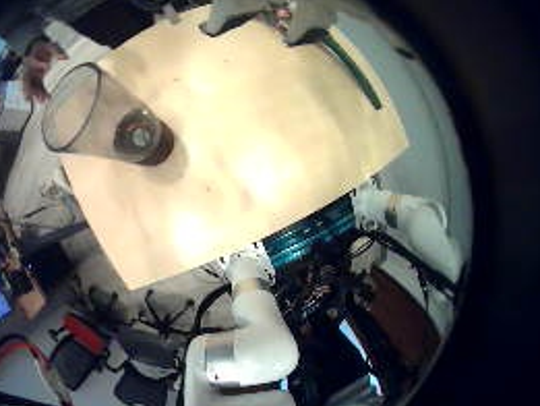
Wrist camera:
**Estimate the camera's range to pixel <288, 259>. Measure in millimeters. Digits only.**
492

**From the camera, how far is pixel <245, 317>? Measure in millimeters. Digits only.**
231

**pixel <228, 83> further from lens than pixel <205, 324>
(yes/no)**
no

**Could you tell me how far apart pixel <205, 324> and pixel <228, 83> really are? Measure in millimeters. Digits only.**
1743

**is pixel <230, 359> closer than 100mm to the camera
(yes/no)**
no

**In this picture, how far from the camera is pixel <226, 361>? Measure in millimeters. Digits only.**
144

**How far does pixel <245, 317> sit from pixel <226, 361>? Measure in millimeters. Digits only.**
88

